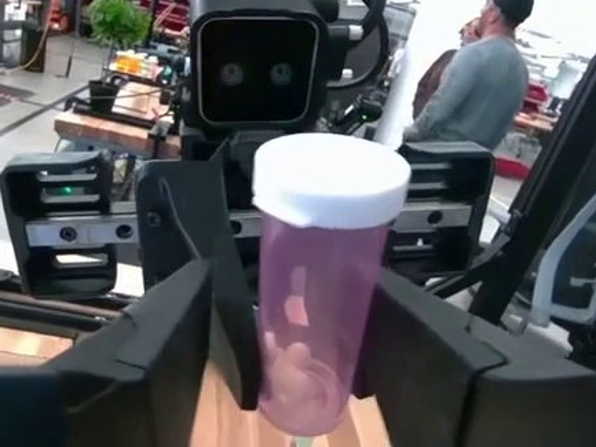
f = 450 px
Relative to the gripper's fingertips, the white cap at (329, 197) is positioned 0.004 m right, 0.030 m up and 0.024 m back.
